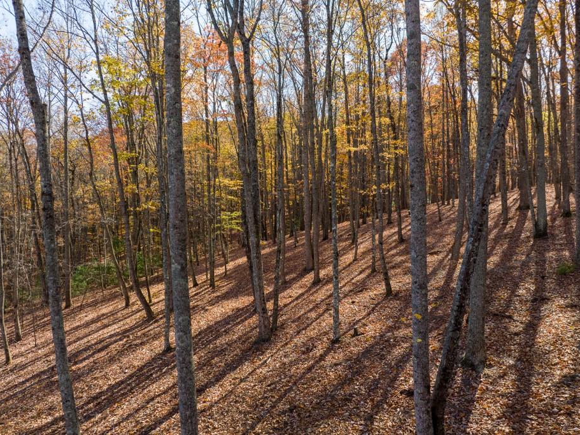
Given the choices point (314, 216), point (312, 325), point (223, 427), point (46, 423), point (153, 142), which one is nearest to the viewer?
point (223, 427)

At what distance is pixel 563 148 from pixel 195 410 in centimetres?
1525

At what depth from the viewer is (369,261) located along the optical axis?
542 inches

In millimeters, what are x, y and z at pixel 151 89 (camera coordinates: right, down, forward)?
(-5575, -5134, 13043)

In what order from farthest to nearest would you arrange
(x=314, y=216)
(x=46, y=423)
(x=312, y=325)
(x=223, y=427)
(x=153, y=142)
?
(x=153, y=142), (x=314, y=216), (x=312, y=325), (x=46, y=423), (x=223, y=427)

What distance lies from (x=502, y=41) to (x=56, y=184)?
2346 cm

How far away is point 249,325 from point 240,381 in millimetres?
2880

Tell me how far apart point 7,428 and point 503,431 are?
941cm

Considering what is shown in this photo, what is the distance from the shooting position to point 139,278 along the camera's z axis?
20.9 metres

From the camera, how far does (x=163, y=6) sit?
404 inches

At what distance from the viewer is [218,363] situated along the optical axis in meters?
8.17

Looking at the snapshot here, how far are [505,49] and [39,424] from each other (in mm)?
17389

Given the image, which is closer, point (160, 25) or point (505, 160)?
point (160, 25)

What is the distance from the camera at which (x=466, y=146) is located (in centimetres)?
980

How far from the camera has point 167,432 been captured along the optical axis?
228 inches

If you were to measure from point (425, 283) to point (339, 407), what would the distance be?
3018 mm

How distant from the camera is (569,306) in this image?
22.7ft

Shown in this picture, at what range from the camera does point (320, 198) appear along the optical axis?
654 inches

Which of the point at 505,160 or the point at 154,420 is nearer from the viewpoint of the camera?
the point at 154,420

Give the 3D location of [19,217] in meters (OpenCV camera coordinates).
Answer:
(-11.34, 0.00, 13.44)

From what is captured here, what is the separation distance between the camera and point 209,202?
14.8 metres

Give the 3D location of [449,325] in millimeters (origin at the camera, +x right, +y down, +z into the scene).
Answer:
(1965, 1339, 4145)

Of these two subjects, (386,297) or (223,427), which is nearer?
(223,427)
